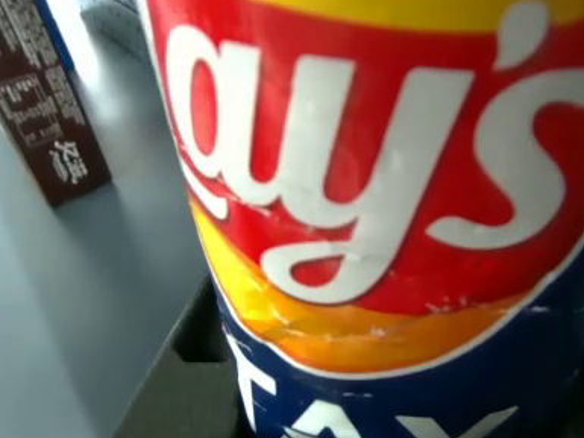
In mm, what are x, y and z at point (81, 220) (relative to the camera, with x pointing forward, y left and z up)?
(334, 134, -1)

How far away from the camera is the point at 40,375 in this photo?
250 mm

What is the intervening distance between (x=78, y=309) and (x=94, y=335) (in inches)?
0.98

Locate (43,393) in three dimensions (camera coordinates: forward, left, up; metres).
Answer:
(0.242, 0.115, -0.082)

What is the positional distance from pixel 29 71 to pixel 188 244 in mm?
126

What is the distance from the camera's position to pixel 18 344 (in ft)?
0.884

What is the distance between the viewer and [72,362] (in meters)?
0.253

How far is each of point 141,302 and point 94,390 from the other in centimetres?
5.4

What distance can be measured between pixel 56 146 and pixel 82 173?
2.7cm

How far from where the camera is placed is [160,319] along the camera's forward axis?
0.266 m

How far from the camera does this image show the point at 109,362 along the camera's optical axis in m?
0.248

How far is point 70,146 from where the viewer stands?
0.318m

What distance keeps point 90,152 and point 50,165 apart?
2.4 cm

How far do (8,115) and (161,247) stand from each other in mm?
108

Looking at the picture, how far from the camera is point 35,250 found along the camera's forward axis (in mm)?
323

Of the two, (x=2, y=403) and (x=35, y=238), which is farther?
(x=35, y=238)

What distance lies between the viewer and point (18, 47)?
27.2 centimetres

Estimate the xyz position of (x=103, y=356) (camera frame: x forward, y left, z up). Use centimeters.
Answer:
(25.2, 9.1, -6.8)

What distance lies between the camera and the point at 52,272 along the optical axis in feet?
1.006
